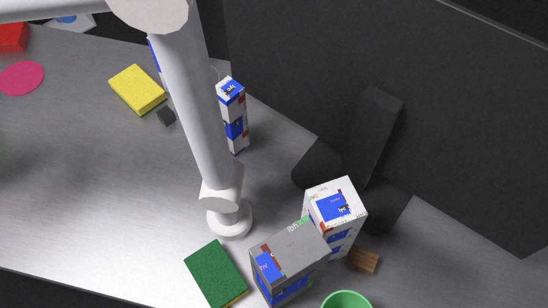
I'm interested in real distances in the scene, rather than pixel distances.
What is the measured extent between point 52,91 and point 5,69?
0.14 meters

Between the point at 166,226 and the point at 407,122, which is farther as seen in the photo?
the point at 166,226

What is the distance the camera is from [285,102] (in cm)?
78.7

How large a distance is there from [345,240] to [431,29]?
13.38 inches

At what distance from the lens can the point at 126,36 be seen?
231.2 cm

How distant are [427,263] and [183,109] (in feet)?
1.78

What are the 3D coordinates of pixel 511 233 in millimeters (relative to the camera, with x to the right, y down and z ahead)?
(370, 124, 654)

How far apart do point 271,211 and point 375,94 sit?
1.059 feet

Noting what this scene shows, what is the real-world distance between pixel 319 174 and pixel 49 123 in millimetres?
586

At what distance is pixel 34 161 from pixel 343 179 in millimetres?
640

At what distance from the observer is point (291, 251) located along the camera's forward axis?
58.0 cm

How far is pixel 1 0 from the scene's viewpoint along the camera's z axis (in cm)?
32.8

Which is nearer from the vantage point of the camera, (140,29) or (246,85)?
(140,29)

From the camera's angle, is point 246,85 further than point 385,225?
Yes

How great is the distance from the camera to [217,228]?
751mm

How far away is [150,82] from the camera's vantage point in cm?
91.9

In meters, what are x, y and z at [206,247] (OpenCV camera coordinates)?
(-0.118, 0.163, 0.736)

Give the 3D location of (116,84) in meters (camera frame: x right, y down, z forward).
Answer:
(-0.343, -0.153, 0.916)

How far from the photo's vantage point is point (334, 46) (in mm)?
593

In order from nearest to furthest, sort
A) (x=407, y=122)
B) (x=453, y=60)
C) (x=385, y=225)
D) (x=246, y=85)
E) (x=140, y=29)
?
1. (x=140, y=29)
2. (x=453, y=60)
3. (x=407, y=122)
4. (x=385, y=225)
5. (x=246, y=85)

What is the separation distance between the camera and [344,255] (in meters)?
0.75

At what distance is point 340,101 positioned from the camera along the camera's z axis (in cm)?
67.9

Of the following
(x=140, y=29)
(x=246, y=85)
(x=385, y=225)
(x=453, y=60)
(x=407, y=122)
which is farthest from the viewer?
(x=246, y=85)
